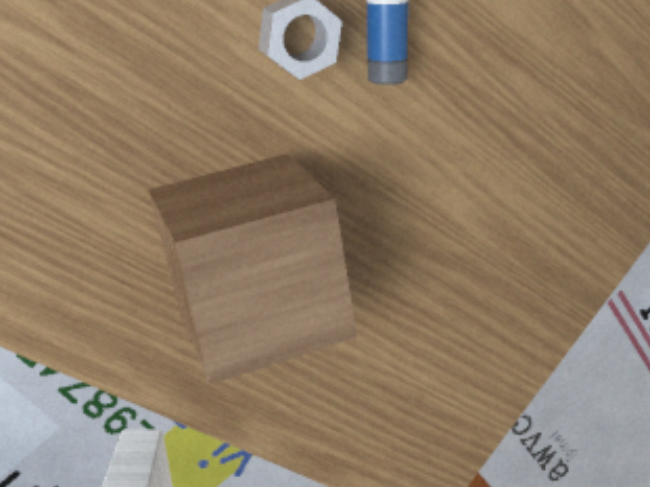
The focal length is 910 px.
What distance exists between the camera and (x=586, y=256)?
1.371 ft

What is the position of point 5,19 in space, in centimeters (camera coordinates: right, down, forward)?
(-10.5, -7.3, 30.1)

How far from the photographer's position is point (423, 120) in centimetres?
36.5

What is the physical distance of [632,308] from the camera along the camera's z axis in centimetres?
44.0

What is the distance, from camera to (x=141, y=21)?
315 millimetres

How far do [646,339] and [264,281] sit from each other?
0.773ft

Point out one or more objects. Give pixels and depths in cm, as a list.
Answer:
- cube (256, 264): 30.2 cm
- nut (320, 44): 33.0 cm

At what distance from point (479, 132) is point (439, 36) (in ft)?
0.148

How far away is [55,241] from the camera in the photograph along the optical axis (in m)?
0.334

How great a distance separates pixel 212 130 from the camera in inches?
13.29

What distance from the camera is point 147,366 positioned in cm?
36.4

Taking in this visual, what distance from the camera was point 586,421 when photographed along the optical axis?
458 millimetres

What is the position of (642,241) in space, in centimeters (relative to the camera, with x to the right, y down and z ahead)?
(15.0, -0.1, 42.6)
